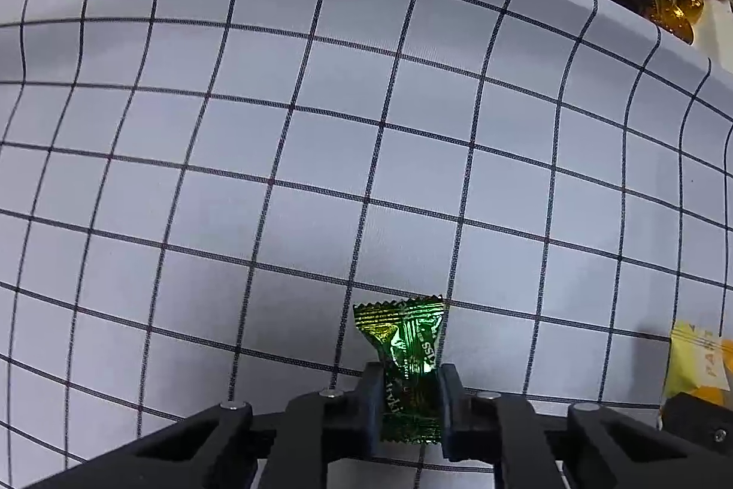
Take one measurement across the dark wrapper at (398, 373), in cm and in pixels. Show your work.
True span ≈ 4.6 cm
Edges: (398, 301), (398, 440)
Span in the image = 440 - 301 = 139 px
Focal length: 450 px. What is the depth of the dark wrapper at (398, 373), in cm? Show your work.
Depth = focal length * true span / span in the image = 450 * 4.6 / 139 = 14.9 cm
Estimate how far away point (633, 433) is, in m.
0.080
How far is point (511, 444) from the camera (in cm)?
7.9
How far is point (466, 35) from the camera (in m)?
0.193
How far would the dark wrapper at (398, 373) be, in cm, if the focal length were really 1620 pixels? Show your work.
Depth = focal length * true span / span in the image = 1620 * 4.6 / 139 = 53.6 cm
